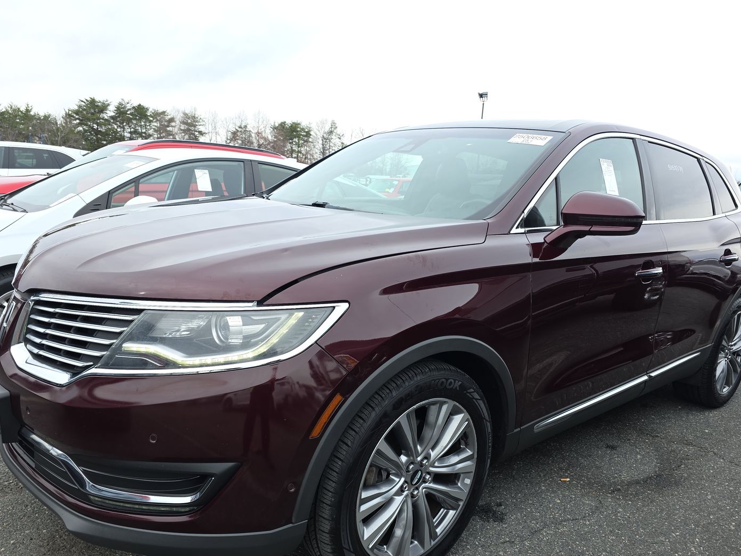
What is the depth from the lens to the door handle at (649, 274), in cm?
259.5
